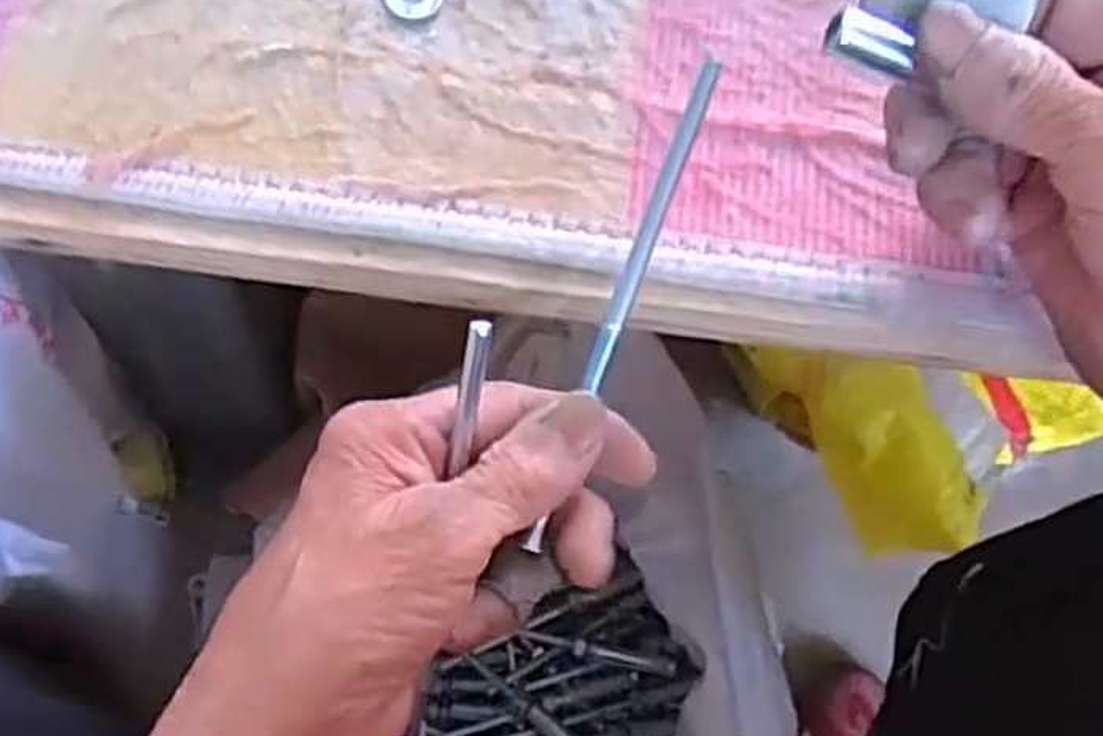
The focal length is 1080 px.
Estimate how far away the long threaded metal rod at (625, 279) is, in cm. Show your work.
Edges: (716, 60), (527, 552)
Real span: about 14.7 cm
Span in the image = sqrt((716 - 527)^2 + (552 - 60)^2) = 527 px
Depth = focal length * real span / span in the image = 1080 * 14.7 / 527 = 30.1 cm
